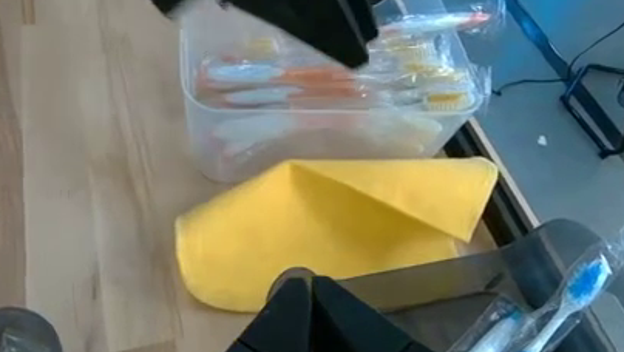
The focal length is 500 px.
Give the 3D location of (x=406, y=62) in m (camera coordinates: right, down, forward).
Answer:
(0.066, -0.079, 0.366)

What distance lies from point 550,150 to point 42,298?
1.793 metres

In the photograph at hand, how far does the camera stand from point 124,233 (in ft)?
1.048

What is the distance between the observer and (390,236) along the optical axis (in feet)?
1.158

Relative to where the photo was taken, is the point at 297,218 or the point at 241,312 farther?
the point at 297,218

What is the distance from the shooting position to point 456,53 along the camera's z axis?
0.362 meters

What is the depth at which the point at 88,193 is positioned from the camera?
1.086 ft

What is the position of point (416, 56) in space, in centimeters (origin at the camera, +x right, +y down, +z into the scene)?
(7.2, -8.4, 36.7)

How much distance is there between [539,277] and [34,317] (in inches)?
10.85

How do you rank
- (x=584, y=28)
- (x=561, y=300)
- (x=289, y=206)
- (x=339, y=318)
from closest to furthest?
(x=339, y=318), (x=561, y=300), (x=289, y=206), (x=584, y=28)

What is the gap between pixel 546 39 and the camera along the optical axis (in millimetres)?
2196

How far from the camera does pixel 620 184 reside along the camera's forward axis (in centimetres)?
174.6

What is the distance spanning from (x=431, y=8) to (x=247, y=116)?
0.554 ft

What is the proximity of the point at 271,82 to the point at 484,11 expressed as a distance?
0.155 meters

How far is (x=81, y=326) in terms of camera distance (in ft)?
0.911

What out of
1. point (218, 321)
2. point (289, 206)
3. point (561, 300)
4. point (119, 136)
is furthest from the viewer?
point (119, 136)

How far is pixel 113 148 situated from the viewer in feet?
1.172

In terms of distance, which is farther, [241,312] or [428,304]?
[428,304]

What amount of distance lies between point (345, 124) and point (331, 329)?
26.9 cm

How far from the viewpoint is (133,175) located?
34.8 centimetres

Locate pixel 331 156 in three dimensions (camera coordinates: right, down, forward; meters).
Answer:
(0.013, -0.013, 0.360)
